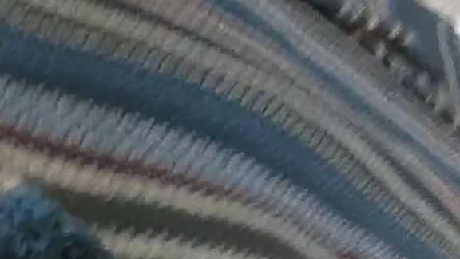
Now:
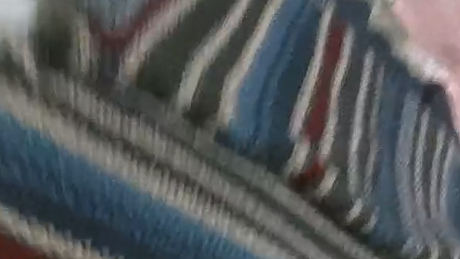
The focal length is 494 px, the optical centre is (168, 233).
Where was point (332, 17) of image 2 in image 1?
out of view
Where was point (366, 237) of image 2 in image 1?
out of view
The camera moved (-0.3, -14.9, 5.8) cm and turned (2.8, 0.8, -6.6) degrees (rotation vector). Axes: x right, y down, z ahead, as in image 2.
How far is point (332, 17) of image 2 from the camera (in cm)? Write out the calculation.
Same point in image 1: out of view, so can't triangulate
Depth by eye ~ 30.5 cm
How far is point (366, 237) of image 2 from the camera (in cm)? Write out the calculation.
Same point in image 1: out of view, so can't triangulate
Depth by eye ~ 27.7 cm
